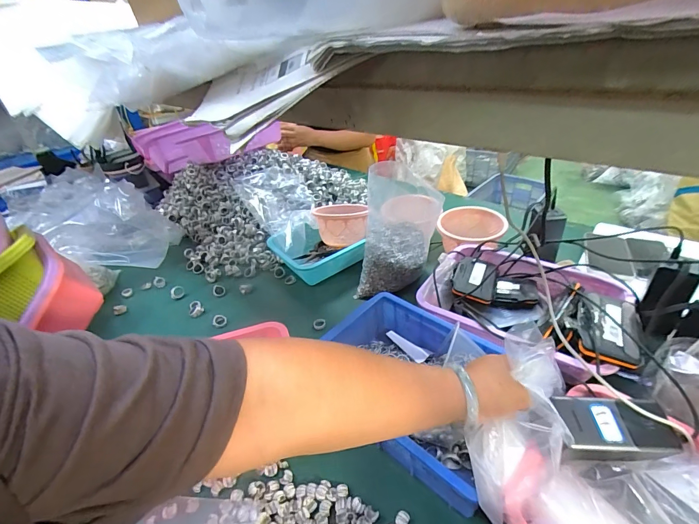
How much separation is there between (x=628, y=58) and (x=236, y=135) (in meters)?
0.21

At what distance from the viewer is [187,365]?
0.704ft

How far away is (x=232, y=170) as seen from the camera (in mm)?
1041

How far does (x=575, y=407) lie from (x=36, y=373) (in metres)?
0.45

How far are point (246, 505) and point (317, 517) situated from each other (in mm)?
93

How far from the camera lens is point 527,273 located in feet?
2.16

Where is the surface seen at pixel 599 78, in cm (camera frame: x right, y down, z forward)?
(10.0, -7.3, 14.0)

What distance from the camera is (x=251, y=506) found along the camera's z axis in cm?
43.7

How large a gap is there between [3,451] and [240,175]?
0.94 metres

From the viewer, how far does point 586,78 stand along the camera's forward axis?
143mm

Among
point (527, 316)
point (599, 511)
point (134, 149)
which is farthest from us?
point (134, 149)

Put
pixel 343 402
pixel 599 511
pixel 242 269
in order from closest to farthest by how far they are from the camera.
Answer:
1. pixel 343 402
2. pixel 599 511
3. pixel 242 269

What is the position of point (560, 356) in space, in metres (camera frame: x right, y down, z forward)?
(0.291, 0.130, 0.483)

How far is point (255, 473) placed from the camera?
474mm

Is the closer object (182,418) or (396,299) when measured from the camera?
(182,418)

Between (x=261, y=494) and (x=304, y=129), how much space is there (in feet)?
3.68

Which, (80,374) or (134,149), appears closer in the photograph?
(80,374)

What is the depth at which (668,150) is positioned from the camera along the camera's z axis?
0.14 m

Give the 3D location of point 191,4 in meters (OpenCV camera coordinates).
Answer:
(-0.121, -0.196, 0.268)

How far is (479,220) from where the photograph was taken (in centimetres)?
82.5

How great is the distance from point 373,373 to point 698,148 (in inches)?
9.01

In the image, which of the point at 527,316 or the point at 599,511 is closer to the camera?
the point at 599,511

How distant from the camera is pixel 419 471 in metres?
0.44
